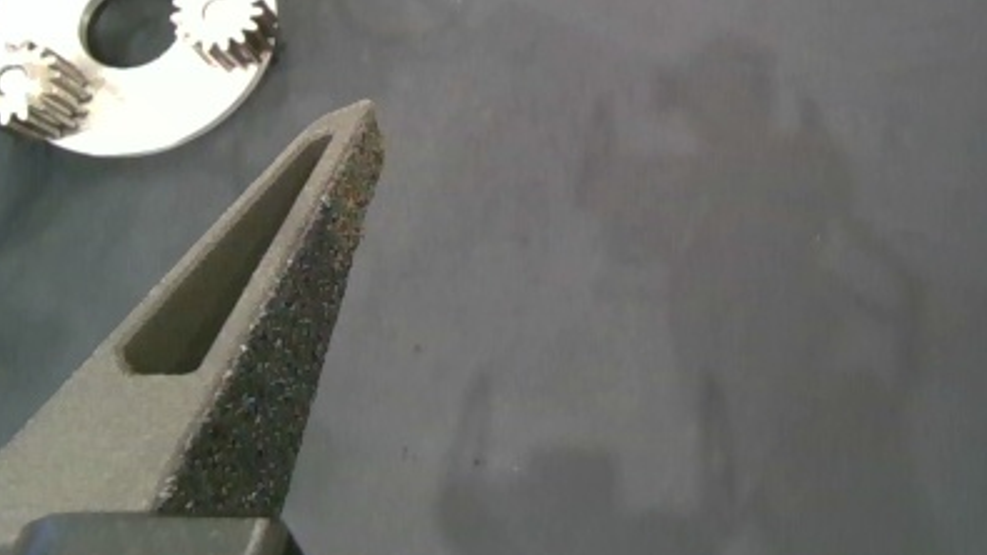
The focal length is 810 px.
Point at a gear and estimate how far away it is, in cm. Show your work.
Pixel: (26, 88)
Edge pixels: (10, 129), (42, 48)
Size in pixels = sqrt((42 - 10)^2 + (129 - 48)^2) = 87 px
True size ≈ 3.9 cm
Distance from the camera = focal length * true size / size in pixels = 810 * 3.9 / 87 = 36.3 cm
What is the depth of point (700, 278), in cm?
39.4
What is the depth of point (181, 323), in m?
0.084
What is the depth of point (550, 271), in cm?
39.0
